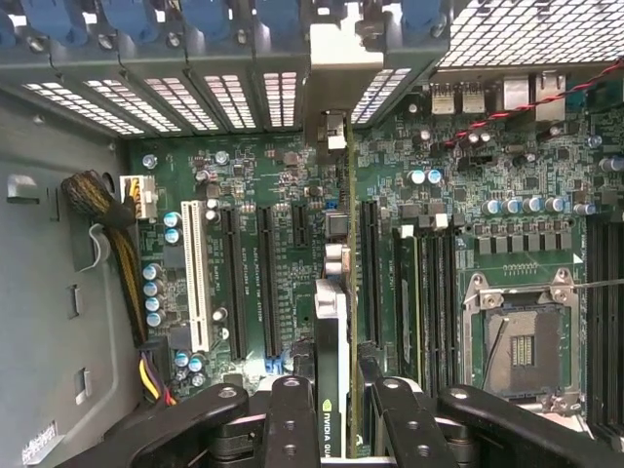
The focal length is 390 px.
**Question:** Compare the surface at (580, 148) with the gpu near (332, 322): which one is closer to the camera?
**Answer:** gpu near (332, 322)

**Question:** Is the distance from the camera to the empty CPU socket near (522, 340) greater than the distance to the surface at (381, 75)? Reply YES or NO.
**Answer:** YES

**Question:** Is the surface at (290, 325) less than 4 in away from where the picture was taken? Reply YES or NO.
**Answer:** NO

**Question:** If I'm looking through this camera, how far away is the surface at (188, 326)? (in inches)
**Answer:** 9.0

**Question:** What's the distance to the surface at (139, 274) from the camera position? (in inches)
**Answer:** 8.6

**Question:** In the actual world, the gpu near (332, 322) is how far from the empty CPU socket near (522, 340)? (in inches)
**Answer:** 6.5

